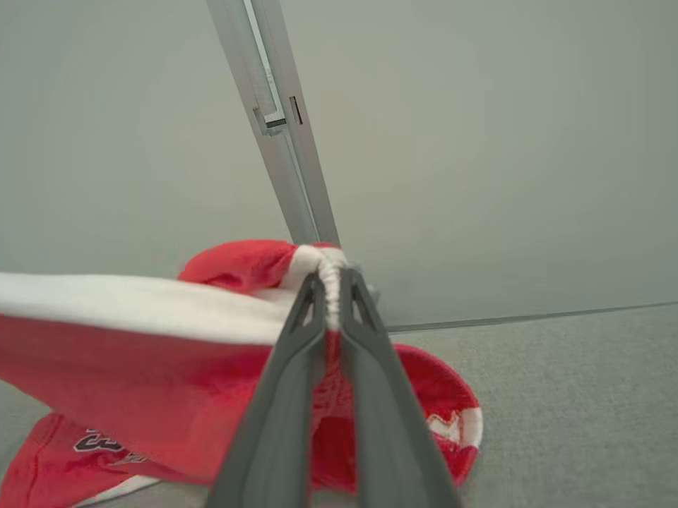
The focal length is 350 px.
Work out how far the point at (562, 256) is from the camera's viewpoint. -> The point at (562, 256) sits about 54.3 centimetres away.
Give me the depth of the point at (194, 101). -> Approximately 42.5 centimetres.
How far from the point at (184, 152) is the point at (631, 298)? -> Straight line: 72.9 centimetres.
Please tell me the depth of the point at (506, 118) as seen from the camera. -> Maybe 43.5 centimetres.
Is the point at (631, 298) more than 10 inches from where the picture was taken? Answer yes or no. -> yes
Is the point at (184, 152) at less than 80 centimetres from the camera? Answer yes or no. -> yes
